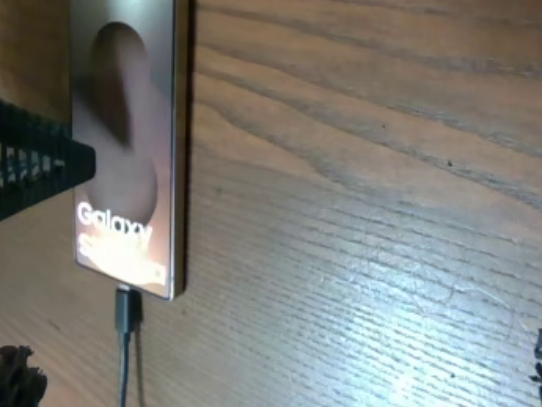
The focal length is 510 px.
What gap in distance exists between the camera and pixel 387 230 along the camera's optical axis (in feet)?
0.64

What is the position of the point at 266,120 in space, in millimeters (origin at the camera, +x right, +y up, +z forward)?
(-2, 35, 214)

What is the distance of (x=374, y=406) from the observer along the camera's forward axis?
211 mm

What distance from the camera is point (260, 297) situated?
233 millimetres

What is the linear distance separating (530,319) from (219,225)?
13.3 cm

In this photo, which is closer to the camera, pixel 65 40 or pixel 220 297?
pixel 220 297

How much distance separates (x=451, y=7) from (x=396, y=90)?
0.03 meters

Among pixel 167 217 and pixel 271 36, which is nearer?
pixel 271 36

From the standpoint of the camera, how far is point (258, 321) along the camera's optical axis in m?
0.24

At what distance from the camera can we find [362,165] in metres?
0.19

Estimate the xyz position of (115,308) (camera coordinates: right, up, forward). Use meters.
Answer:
(-0.089, -0.060, 0.292)

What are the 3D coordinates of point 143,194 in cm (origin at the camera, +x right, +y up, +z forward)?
(-6.3, 0.5, 25.1)

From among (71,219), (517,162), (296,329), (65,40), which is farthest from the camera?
(71,219)

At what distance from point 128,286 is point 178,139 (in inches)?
3.70

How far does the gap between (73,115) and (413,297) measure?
196 millimetres

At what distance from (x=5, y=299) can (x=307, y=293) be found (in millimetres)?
246

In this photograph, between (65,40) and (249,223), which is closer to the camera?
(249,223)

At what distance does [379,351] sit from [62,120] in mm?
211

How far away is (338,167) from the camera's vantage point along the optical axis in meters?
0.20

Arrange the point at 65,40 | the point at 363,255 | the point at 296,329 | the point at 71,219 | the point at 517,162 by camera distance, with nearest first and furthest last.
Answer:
1. the point at 517,162
2. the point at 363,255
3. the point at 296,329
4. the point at 65,40
5. the point at 71,219

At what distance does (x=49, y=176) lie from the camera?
0.787 ft

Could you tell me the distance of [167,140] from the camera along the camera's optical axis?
23.6 cm

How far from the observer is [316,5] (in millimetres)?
192
